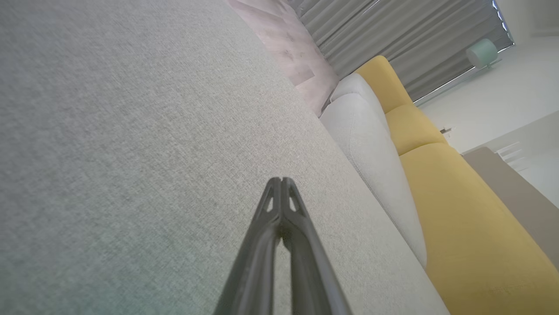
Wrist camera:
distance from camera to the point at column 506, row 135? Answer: Close to 1.466 m.
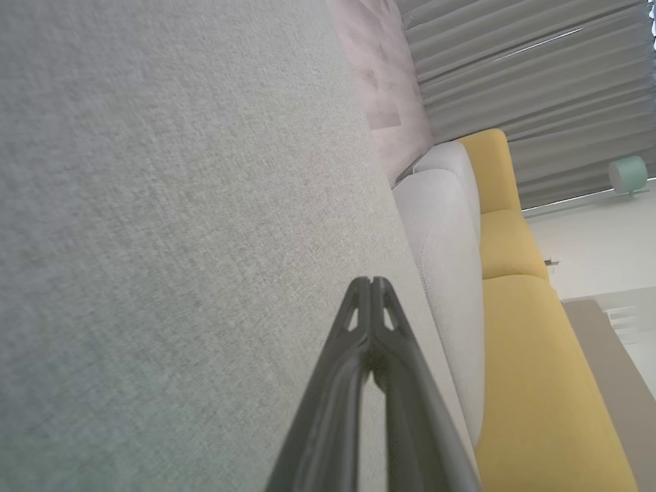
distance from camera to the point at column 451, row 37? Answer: Close to 3.056 m.
